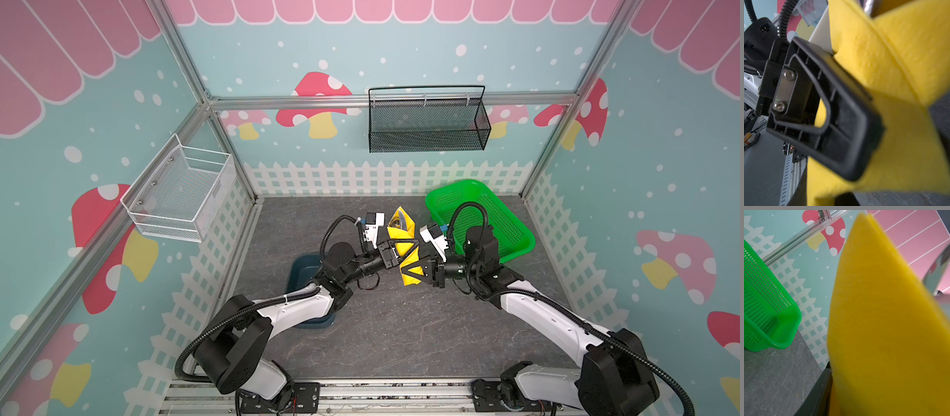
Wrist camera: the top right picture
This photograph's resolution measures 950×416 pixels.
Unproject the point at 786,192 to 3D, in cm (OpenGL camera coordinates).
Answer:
(-20.7, -28.6, -37.0)

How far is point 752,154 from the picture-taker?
23.69 inches

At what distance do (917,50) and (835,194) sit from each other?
0.063 metres

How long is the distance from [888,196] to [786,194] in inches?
12.58

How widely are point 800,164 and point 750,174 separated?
1.100 feet

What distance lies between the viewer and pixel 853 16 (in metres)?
0.054

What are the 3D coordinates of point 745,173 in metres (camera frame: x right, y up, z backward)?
(-0.527, -0.347, -0.518)

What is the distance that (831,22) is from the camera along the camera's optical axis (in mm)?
63

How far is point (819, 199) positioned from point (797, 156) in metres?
0.454

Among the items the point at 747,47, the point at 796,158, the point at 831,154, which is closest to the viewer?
the point at 831,154

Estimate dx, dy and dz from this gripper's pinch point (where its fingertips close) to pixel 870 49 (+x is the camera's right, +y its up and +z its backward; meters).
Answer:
(0.030, 0.069, 0.042)

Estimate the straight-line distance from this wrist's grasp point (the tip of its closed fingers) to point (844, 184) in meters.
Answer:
0.056

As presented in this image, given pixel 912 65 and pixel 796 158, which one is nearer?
pixel 912 65

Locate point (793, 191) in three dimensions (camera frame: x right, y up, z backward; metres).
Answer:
(-0.178, -0.274, -0.362)

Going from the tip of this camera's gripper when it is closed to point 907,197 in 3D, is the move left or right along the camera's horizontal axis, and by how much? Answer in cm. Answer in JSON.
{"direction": "right", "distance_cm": 13.8}

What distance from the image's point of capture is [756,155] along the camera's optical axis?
575 mm

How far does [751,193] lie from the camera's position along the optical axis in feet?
1.392

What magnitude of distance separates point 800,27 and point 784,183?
2.140 ft

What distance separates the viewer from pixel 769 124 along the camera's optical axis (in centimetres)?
7.0

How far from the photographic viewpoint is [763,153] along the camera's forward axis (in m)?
0.560

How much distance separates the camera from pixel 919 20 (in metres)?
0.050

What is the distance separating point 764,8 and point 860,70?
679 mm

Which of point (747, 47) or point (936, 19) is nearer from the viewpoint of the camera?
point (936, 19)

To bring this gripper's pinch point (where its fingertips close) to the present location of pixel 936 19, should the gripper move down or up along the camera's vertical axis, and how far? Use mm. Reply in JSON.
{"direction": "up", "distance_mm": 76}

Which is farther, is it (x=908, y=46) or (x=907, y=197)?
(x=907, y=197)

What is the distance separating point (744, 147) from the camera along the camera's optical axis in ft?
2.209

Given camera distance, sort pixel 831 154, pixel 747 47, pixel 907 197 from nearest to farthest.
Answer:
pixel 831 154 < pixel 747 47 < pixel 907 197
